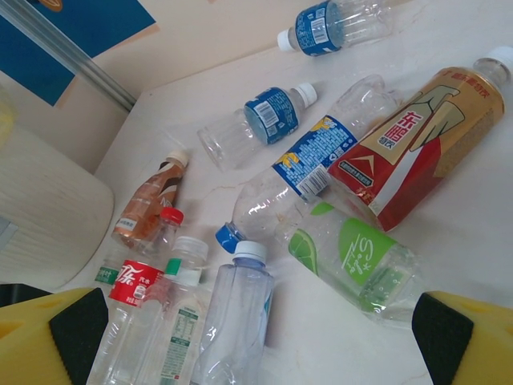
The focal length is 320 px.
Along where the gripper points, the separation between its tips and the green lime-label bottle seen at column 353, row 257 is 116 mm.
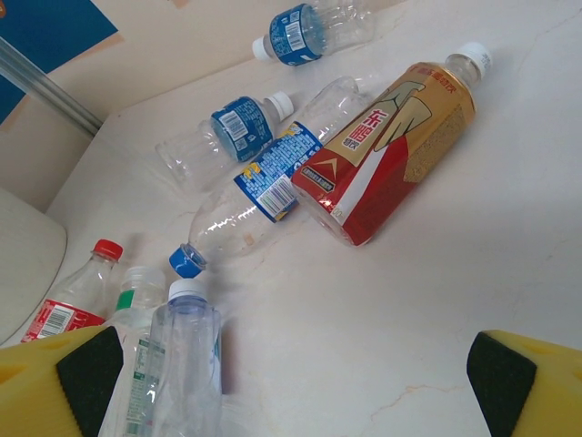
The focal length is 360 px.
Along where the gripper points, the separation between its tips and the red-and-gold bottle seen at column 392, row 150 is 172 mm.
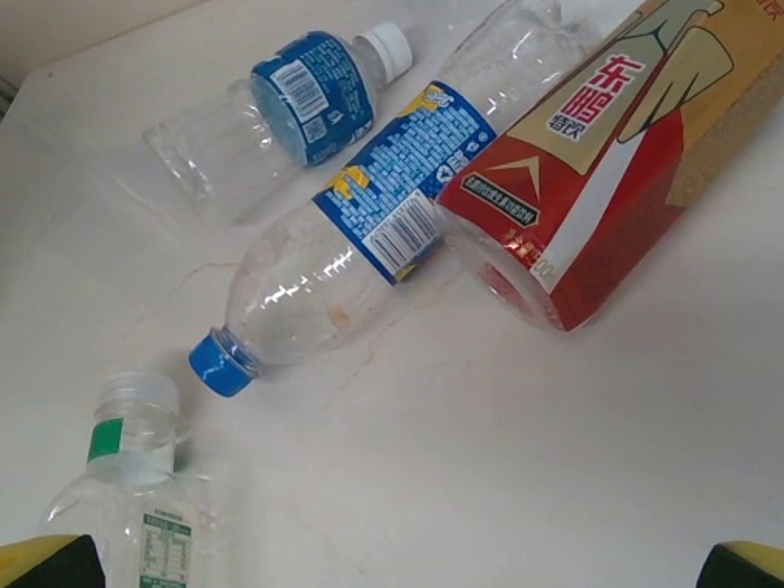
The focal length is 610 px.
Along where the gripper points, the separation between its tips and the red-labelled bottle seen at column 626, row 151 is 146 mm.
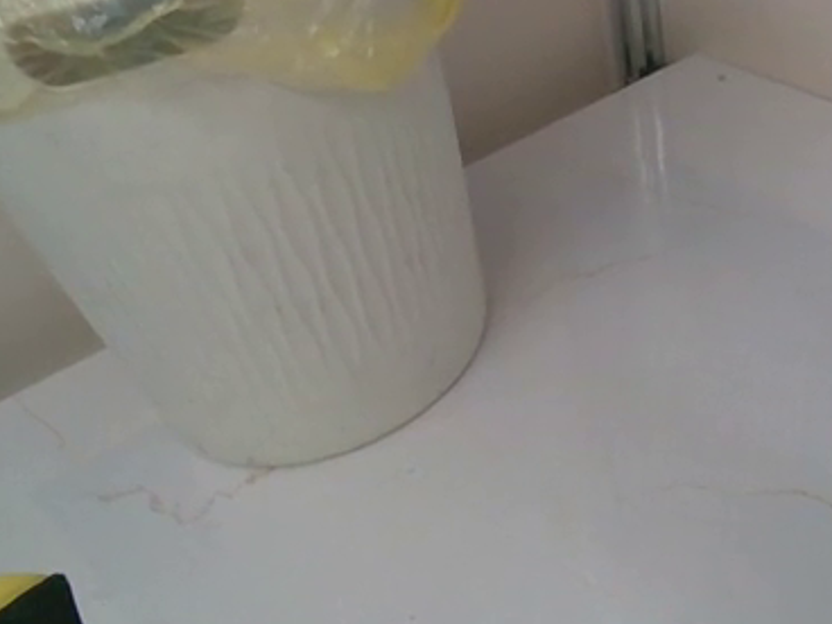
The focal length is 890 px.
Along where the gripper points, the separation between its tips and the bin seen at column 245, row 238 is 282 mm.
